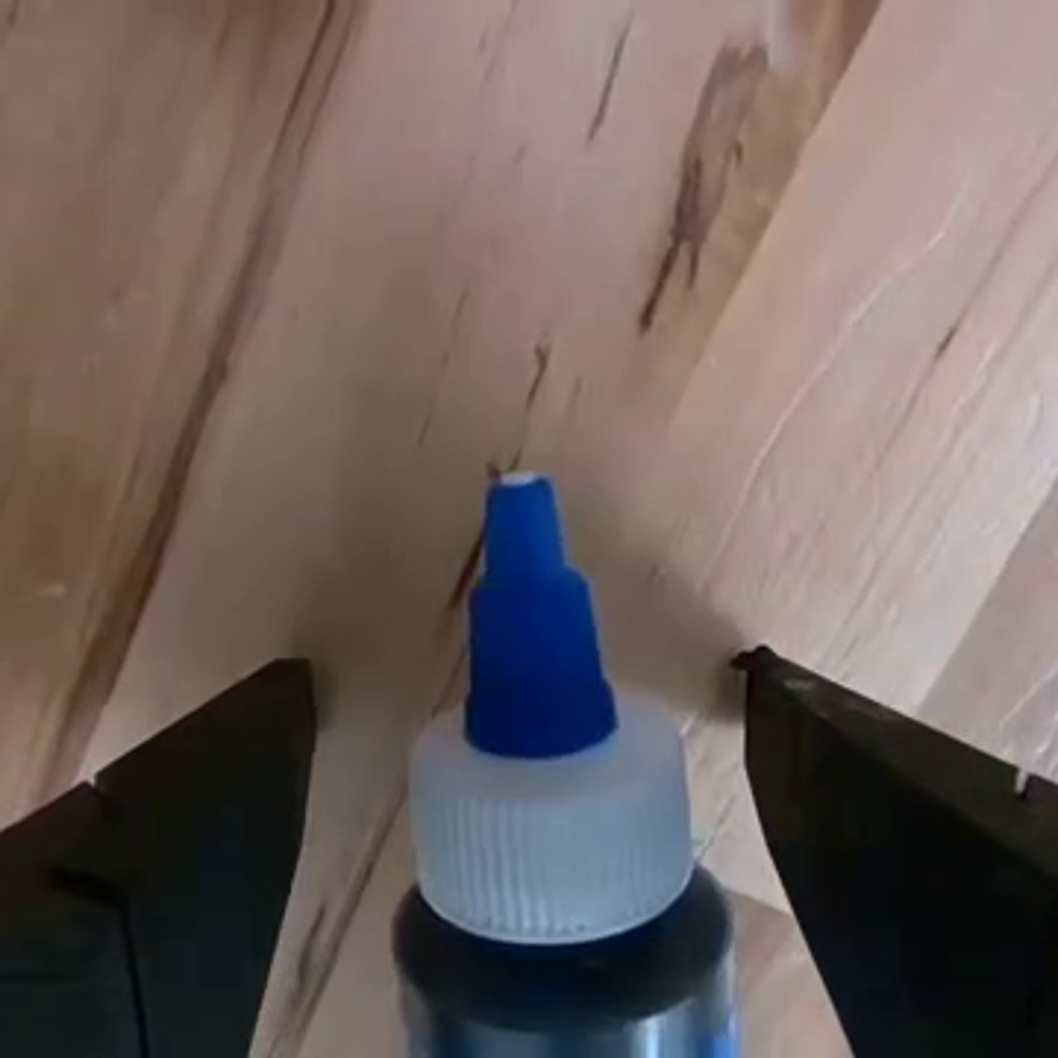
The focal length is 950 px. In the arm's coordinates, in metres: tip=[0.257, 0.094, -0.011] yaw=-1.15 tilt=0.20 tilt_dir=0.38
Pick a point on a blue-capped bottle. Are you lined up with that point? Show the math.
Blue-capped bottle: pixel (559, 924)
Spot straight below the gripper: (540, 693)
Error right in the picture ≈ -0.001 m
Error up in the picture ≈ -0.014 m
Picture right, in the arm's axes = (cos(yaw), sin(yaw)) = (cos(-1.15), sin(-1.15)) = (0.408, -0.913)
Picture up, in the arm's axes = (-sin(yaw), cos(yaw)) = (0.913, 0.408)
Move = error right × picture right + error up × picture up = -0.001 × (0.408, -0.913) + (-0.014) × (0.913, 0.408) = (-0.013, -0.005) m
New position = tip + move = (0.257, 0.094) + (-0.013, -0.005) = (0.244, 0.089) m
Distance to move = √((-0.013)² + (-0.005)²) = 0.014 m
Lined up (within 0.02 m)? 0.014 < 0.02, so yes
